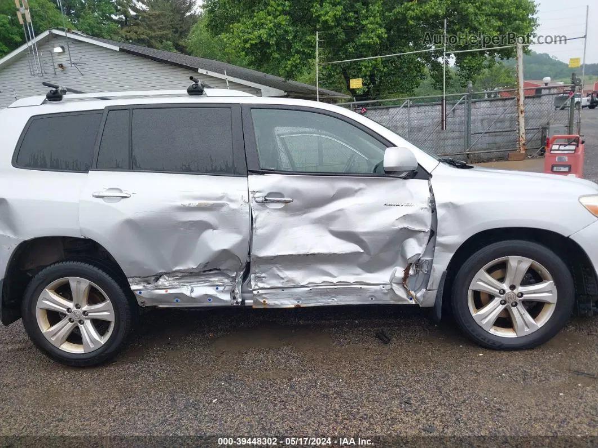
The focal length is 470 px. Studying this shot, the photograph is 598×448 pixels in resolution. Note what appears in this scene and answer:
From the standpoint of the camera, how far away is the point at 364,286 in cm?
333

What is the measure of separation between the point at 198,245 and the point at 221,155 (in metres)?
0.67

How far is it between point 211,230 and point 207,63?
20163mm

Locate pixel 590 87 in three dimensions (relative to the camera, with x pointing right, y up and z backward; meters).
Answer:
(43.72, 20.53, -70.00)

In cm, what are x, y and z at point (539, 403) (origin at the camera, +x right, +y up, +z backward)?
(142, -106, -277)

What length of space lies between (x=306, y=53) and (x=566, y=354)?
16.5 meters

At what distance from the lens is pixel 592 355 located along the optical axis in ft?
10.8

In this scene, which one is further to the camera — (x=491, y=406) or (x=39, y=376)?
(x=39, y=376)

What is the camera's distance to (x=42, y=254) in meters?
3.57

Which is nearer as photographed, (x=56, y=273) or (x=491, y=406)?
(x=491, y=406)

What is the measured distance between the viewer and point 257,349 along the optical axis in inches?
142

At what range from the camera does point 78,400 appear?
10.1 feet

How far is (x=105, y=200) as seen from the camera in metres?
3.28

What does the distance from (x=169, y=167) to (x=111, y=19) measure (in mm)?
50551

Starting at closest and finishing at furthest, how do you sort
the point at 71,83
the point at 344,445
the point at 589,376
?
1. the point at 344,445
2. the point at 589,376
3. the point at 71,83

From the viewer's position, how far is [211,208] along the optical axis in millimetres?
3252

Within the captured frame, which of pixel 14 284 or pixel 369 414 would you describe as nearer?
pixel 369 414

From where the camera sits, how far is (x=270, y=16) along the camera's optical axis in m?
17.5

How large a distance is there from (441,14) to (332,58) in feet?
14.9

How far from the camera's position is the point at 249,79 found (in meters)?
17.5

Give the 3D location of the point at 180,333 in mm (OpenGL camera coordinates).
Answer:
(-1009, -935, -3992)

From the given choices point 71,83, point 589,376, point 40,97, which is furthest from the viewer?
point 71,83

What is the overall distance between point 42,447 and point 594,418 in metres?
3.09
